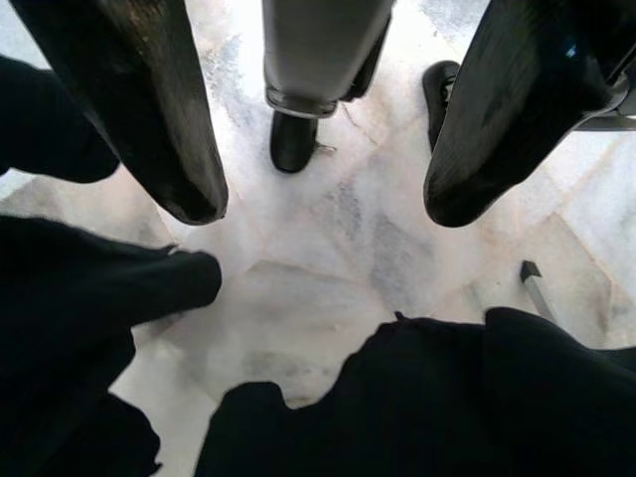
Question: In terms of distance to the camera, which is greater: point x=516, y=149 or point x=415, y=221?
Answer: point x=415, y=221

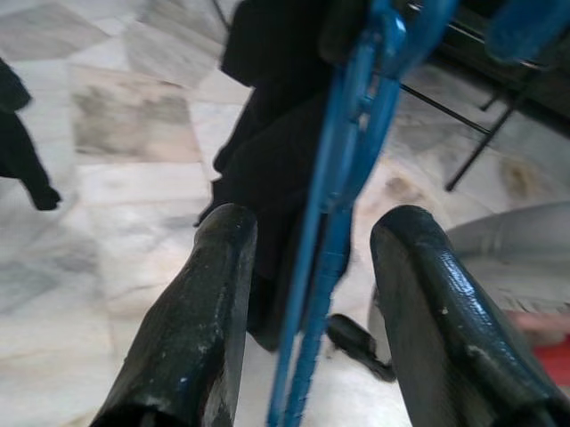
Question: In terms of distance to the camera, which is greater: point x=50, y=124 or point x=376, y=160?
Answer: point x=50, y=124

